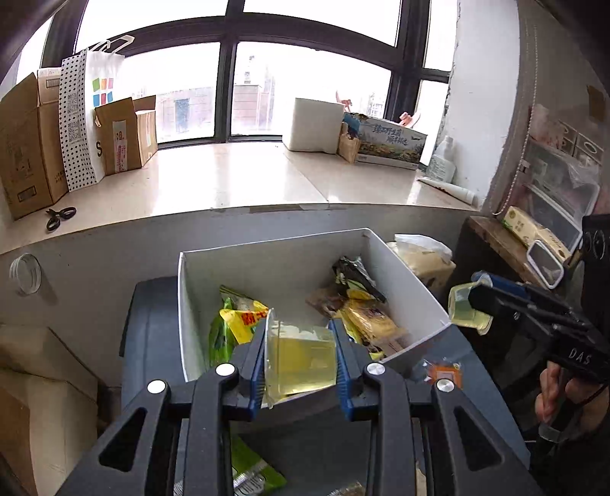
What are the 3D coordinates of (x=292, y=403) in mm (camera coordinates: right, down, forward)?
(-7, 113, 167)

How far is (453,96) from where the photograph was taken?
53.4 cm

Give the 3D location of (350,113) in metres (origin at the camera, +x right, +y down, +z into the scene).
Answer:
(0.158, -0.482, 0.624)

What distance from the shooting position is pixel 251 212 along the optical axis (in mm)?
373

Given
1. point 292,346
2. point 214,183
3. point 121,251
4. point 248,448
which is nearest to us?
point 292,346

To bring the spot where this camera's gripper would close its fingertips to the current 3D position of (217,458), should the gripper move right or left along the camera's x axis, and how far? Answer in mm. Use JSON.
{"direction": "left", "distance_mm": 21}

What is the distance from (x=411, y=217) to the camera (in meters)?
0.492

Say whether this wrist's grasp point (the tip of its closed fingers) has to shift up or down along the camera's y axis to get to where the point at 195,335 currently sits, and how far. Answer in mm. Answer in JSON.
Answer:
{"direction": "down", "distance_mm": 52}

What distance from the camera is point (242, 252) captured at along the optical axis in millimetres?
307

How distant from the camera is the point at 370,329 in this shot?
0.289 m

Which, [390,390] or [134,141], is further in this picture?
[134,141]

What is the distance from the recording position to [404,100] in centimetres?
76.9

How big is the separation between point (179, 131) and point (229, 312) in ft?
2.600

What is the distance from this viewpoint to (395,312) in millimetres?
334

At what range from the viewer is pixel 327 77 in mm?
707

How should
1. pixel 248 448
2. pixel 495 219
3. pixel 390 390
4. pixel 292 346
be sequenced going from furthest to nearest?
pixel 495 219 → pixel 248 448 → pixel 292 346 → pixel 390 390

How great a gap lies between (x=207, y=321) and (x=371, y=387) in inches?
12.22

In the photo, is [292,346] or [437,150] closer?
[292,346]

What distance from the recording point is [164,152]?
2.053 ft

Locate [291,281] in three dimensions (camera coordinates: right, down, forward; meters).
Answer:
(-0.015, 0.026, 0.369)

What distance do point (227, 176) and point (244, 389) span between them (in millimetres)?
480

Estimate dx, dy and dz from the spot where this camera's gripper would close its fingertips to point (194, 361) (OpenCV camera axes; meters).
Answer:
(-0.105, 0.060, 0.069)

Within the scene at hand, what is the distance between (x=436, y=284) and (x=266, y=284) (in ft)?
1.100

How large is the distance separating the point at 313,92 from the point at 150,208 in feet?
2.530

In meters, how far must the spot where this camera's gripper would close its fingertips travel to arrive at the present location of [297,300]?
0.259

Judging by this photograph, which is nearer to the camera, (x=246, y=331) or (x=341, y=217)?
(x=246, y=331)

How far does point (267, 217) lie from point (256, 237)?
4.1 cm
